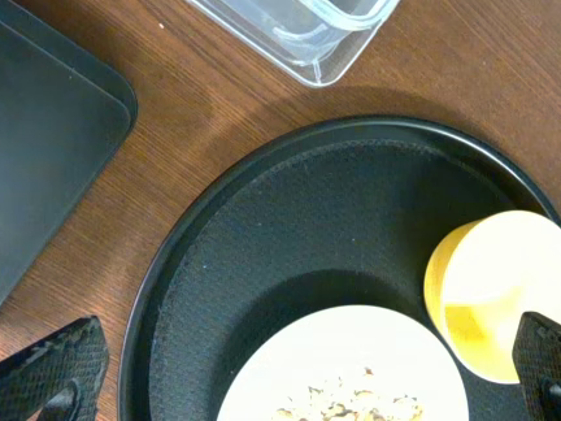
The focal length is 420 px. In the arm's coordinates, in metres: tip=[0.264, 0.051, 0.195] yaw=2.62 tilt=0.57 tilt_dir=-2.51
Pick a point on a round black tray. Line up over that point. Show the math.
Round black tray: at (311, 231)
Where the gripper would land: (236, 252)
Gap right in the picture ≈ 0.054 m
Gap up in the picture ≈ 0.015 m
Picture right, in the arm's axes = (cos(yaw), sin(yaw)) = (cos(2.62), sin(2.62)) = (-0.867, 0.498)
Picture up, in the arm's axes = (-sin(yaw), cos(yaw)) = (-0.498, -0.867)
Move = gap right × picture right + gap up × picture up = 0.054 × (-0.867, 0.498) + 0.015 × (-0.498, -0.867) = (-0.054, 0.014) m
New position = tip + move = (0.264, 0.051) + (-0.054, 0.014) = (0.210, 0.065) m
Distance to move = √((-0.054)² + 0.014²) = 0.056 m
Lined up before moving (within 0.02 m)? 0.056 ≥ 0.02, so no
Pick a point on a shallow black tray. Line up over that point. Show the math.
Shallow black tray: at (17, 109)
Where the gripper would land: (236, 252)
Gap right in the picture ≈ -0.137 m
Gap up in the picture ≈ 0.090 m
Picture right, in the arm's axes = (cos(yaw), sin(yaw)) = (cos(2.62), sin(2.62)) = (-0.867, 0.498)
Picture up, in the arm's axes = (-sin(yaw), cos(yaw)) = (-0.498, -0.867)
Move = gap right × picture right + gap up × picture up = -0.137 × (-0.867, 0.498) + 0.090 × (-0.498, -0.867) = (0.074, -0.146) m
New position = tip + move = (0.264, 0.051) + (0.074, -0.146) = (0.338, -0.095) m
Distance to move = √(0.074² + (-0.146)²) = 0.164 m
Lined up before moving (within 0.02 m)? 0.164 ≥ 0.02, so no
